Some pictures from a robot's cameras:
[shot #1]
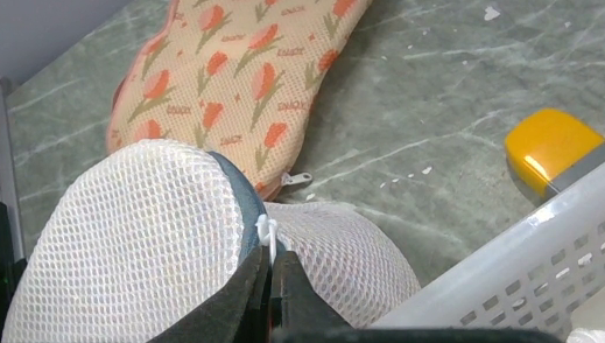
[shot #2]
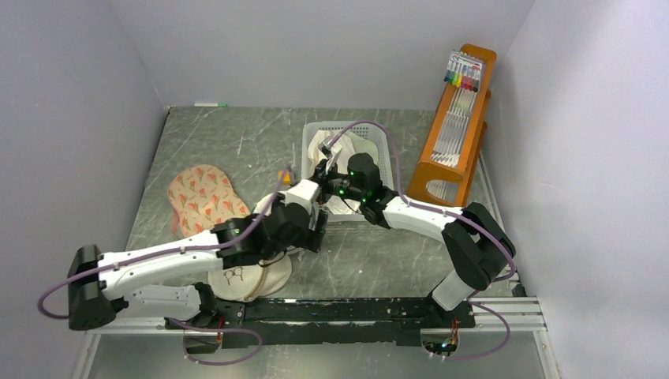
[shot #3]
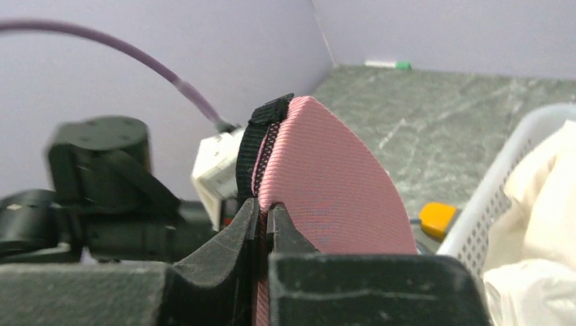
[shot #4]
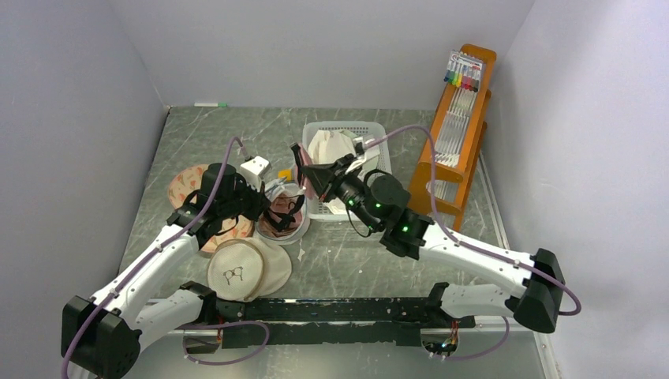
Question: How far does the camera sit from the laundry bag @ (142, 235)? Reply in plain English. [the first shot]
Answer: It's about 8.1 inches away.

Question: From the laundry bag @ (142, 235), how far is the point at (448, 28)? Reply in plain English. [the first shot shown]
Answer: It's about 11.2 inches.

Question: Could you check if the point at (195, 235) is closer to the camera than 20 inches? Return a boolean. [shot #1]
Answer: True

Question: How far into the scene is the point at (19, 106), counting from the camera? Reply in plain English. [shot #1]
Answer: It's roughly 22.6 inches from the lens.

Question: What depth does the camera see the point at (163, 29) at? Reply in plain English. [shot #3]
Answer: About 24.4 inches from the camera.

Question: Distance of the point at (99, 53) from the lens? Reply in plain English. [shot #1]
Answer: Close to 22.1 inches.

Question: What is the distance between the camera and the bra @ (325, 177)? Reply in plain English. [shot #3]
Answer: I'd say 6.1 inches.

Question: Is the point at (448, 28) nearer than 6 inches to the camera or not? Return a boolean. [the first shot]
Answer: False

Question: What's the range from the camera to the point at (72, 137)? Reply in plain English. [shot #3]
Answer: Maybe 9.2 inches.

